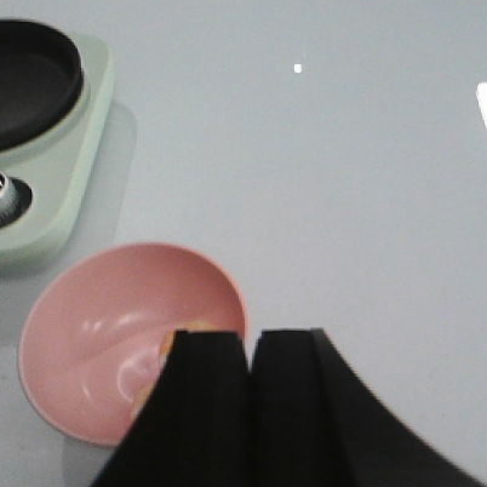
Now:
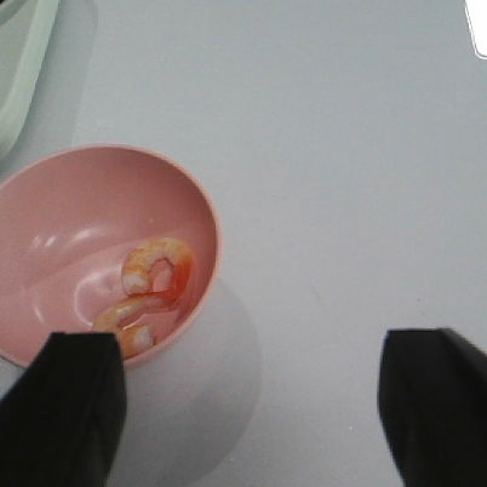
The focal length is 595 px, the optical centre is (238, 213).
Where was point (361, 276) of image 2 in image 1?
[375, 355]
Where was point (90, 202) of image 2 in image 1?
[131, 291]
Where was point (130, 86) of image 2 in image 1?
[164, 188]
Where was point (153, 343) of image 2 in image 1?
hidden
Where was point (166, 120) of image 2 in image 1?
[196, 217]
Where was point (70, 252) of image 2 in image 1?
[113, 336]
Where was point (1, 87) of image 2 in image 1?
[57, 194]
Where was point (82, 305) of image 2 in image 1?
[124, 383]
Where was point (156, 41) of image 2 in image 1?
[187, 149]
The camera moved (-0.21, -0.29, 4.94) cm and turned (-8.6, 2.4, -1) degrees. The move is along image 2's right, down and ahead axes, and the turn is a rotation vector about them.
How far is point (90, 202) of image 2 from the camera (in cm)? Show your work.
In image 1: (131, 291)
Lens distortion: small
Without the rotation = (131, 291) rotated by (8.6, -2.4, 1) degrees = (105, 199)
Disparity in x = 105 - 90 = 15 px
Pixels from centre = 105 - 238 = -133 px
Depth = (focal length * move right - pixels from centre * move ahead) / disparity = (595 * (-0.21) - (-133) * 4.94) / 15 = (-124.95 - (-657.02)) / 15 = 532.07 / 15 = 35.5 cm
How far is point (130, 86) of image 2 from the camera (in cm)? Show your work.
In image 1: (164, 188)
Lens distortion: small
Without the rotation = (164, 188) rotated by (8.6, -2.4, 1) degrees = (138, 95)
Disparity in y = 95 - 86 = 9 px, too small to triangulate
Depth ~ 44.9 cm
